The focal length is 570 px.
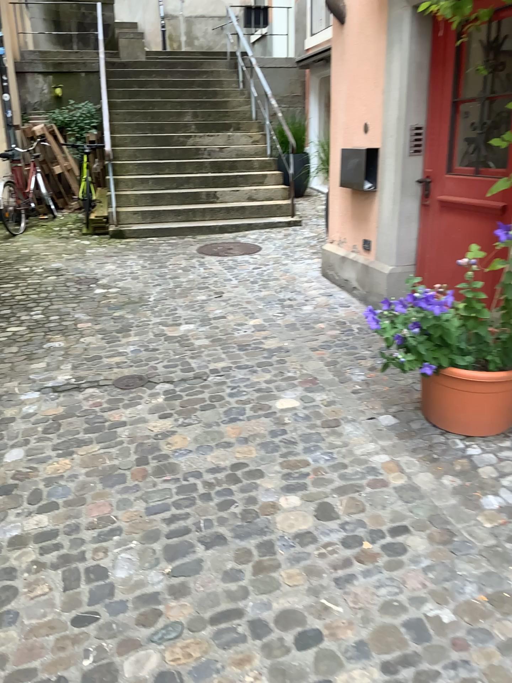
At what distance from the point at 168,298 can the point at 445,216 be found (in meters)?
2.16

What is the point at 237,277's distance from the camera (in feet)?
16.3

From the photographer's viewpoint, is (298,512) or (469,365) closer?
(298,512)

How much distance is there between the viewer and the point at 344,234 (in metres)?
4.54

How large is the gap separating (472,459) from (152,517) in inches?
54.6

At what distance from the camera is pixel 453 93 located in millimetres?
3453

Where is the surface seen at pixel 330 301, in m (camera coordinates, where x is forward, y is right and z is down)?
(4.38, 0.58, -0.25)

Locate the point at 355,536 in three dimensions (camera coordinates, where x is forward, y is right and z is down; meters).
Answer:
(2.07, 0.36, 0.74)

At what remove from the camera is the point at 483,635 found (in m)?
1.70

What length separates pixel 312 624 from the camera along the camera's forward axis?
5.73 ft

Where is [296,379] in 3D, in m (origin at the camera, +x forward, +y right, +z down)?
(3.20, 0.23, 0.25)

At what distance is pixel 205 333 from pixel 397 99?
77.9 inches

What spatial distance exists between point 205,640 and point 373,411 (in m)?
1.48

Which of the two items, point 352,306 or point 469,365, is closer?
point 469,365

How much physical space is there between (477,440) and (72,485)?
1816 mm

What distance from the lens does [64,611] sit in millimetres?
1821

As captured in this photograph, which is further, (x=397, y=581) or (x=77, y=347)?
(x=77, y=347)

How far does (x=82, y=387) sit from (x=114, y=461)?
30.3 inches

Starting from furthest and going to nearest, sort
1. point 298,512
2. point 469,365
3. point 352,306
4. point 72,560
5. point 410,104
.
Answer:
point 352,306, point 410,104, point 469,365, point 298,512, point 72,560

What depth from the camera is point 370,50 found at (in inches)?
155

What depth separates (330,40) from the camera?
167 inches

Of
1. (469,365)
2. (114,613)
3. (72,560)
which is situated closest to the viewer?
(114,613)

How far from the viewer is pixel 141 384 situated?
3.19m
